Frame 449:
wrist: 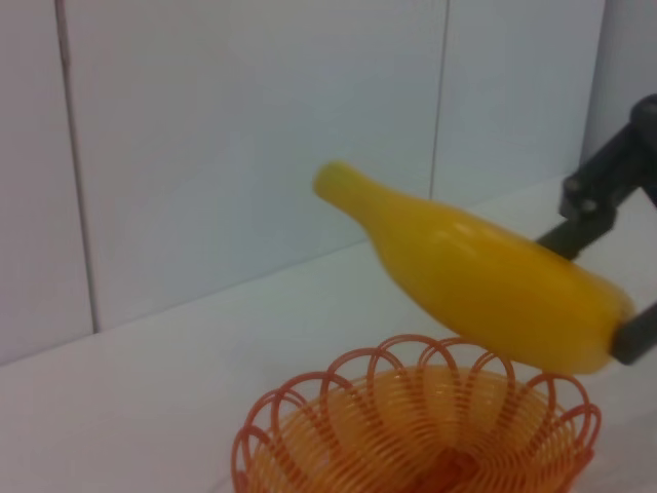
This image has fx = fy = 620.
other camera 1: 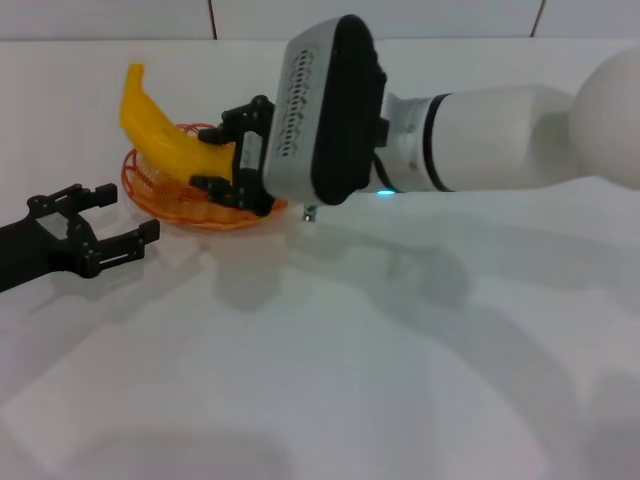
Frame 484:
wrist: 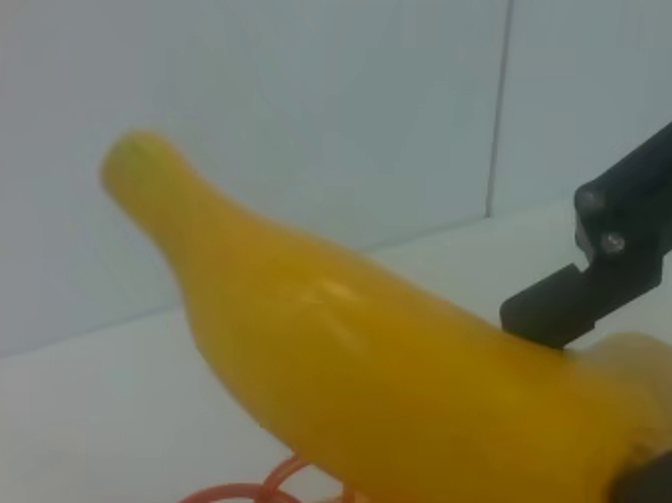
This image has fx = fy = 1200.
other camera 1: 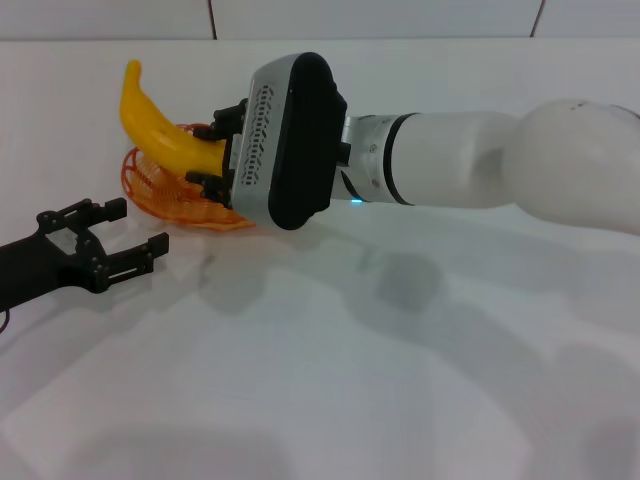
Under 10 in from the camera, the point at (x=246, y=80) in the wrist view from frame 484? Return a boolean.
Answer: false
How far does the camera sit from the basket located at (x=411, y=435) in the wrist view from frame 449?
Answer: about 12.4 in
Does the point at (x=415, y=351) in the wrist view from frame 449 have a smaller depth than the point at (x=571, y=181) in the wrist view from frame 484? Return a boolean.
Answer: true
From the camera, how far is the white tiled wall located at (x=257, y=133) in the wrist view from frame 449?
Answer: about 18.7 in
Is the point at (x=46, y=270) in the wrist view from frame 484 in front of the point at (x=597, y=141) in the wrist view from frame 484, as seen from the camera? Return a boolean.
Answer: true
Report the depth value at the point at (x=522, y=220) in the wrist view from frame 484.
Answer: about 27.3 in
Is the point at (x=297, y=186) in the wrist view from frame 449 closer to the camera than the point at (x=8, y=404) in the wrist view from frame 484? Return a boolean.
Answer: false
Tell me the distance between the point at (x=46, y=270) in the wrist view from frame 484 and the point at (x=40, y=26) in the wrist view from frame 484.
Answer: about 3.9 in
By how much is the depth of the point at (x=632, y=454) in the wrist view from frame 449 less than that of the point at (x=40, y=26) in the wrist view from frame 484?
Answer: 4.3 in
